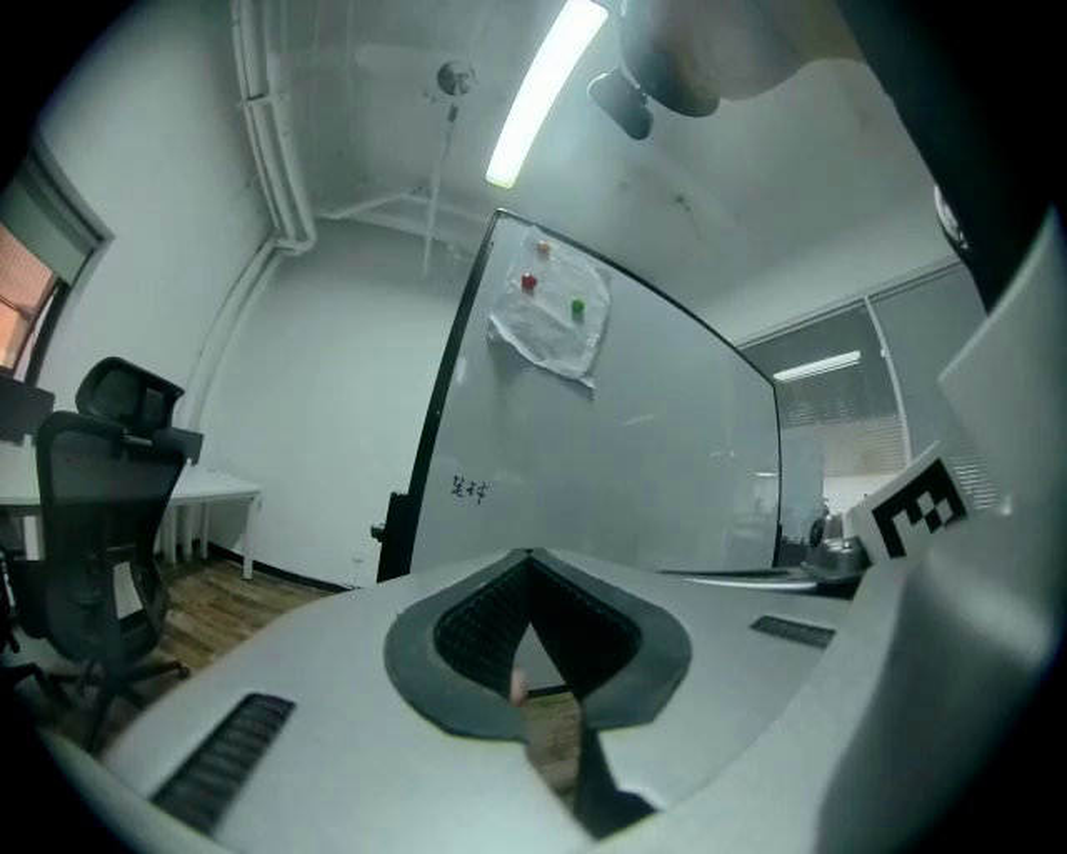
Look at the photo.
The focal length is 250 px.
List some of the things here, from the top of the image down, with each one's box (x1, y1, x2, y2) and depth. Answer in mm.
whiteboard: [408, 212, 780, 572], 478 mm
white paper sheet: [488, 229, 610, 389], 425 mm

